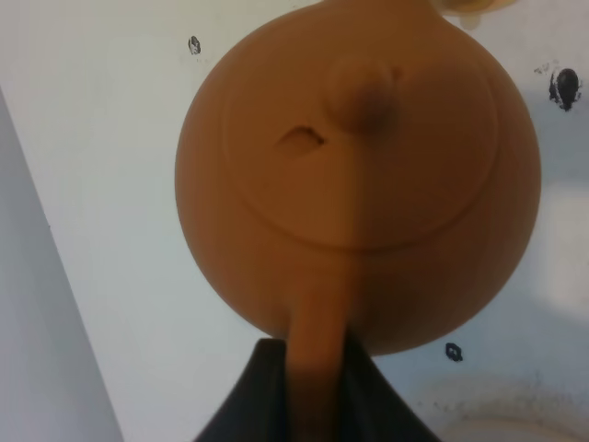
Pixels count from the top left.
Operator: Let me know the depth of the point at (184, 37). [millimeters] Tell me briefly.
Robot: Close to 273 mm.
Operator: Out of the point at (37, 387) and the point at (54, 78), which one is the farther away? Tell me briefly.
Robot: The point at (37, 387) sits farther back.
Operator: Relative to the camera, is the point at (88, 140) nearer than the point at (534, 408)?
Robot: No
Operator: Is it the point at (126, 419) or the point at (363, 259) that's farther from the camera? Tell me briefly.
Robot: The point at (126, 419) is farther.
